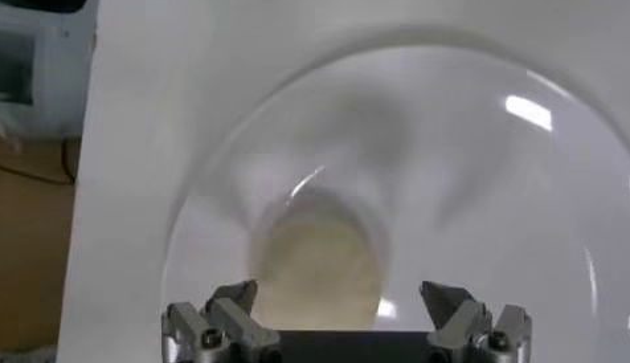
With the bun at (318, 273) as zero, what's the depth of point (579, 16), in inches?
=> 2.3 inches
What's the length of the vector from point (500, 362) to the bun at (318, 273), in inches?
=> 4.3 inches
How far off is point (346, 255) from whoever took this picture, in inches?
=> 9.5 inches
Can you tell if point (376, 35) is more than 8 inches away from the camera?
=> Yes
